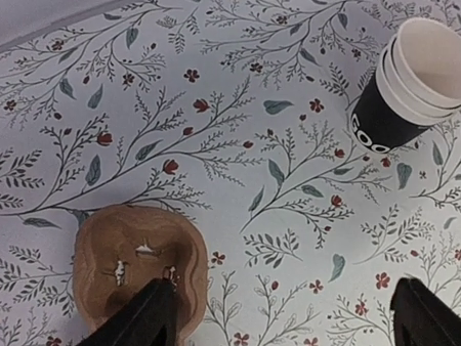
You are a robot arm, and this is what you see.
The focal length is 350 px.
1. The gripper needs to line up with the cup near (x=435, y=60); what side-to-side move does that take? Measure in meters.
From here, 0.136m right.
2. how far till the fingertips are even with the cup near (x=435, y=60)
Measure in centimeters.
The cup near (x=435, y=60) is 22.5cm ahead.
